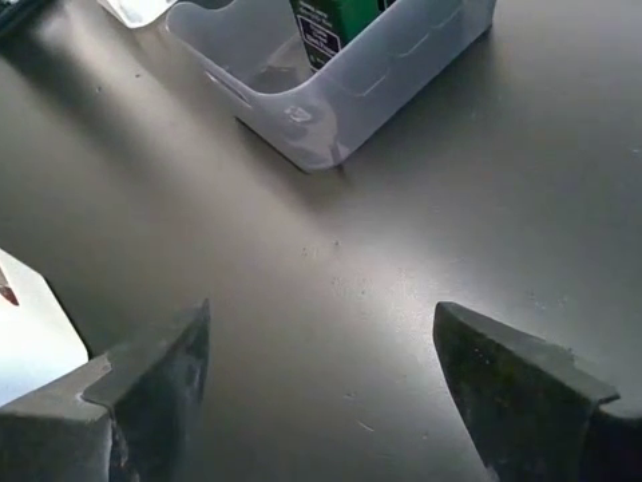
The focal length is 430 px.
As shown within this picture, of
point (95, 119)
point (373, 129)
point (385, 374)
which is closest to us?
point (385, 374)

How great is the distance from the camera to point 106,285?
0.297 metres

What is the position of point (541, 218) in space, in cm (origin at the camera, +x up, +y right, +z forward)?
(1.2, 11.9, 24.7)

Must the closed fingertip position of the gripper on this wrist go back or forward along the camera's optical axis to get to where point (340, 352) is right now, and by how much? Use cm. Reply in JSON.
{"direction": "forward", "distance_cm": 12.9}

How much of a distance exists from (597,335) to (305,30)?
0.246 meters

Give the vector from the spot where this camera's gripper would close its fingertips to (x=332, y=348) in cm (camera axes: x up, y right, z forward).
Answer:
(-4.0, 0.5, 13.1)

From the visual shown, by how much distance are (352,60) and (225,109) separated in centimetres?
14.9

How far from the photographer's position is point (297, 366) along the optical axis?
0.788 ft

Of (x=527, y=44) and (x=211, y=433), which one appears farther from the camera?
(x=527, y=44)

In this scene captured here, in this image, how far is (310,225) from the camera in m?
0.279

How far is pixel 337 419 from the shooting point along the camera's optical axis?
0.733 ft

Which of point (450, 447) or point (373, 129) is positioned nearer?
point (450, 447)

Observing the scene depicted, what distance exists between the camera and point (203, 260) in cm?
28.7

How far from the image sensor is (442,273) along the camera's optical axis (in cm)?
24.5

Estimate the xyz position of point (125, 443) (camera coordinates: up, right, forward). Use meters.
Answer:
(-0.030, -0.029, 0.062)

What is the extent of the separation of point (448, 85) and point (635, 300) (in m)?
0.171

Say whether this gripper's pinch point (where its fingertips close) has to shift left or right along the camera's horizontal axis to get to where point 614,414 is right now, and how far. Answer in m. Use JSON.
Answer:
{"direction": "right", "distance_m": 0.036}

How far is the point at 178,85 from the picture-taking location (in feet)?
1.232

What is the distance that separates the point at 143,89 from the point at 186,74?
1.73 inches

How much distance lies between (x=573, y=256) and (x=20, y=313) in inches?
11.93

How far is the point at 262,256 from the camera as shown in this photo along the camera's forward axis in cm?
27.7

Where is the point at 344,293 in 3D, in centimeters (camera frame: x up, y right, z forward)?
(-3.1, 1.3, 25.3)

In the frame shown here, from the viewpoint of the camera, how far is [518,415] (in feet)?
0.246

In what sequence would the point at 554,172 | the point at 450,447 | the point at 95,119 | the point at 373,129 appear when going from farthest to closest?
the point at 95,119 > the point at 373,129 > the point at 554,172 > the point at 450,447

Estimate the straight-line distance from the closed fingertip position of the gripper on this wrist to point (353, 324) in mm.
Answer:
138

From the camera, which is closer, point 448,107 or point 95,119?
point 448,107

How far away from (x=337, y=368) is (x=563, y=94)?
8.48 inches
